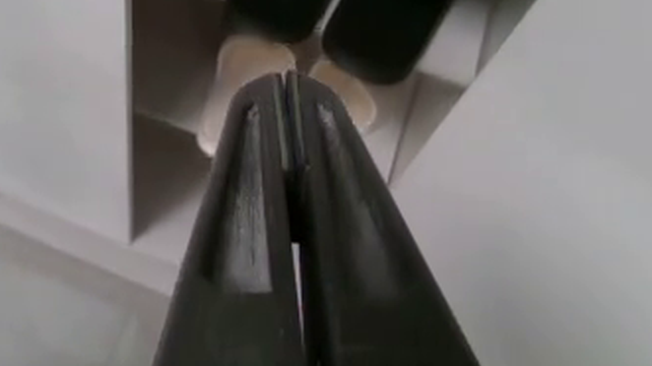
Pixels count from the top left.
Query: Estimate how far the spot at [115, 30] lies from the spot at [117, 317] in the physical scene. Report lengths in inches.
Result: 26.7 inches
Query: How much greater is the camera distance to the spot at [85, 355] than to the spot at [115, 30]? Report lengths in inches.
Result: 21.3 inches
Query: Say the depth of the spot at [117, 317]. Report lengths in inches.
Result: 40.0 inches
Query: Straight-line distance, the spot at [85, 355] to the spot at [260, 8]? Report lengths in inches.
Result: 26.9 inches
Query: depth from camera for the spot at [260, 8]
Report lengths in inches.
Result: 22.3 inches
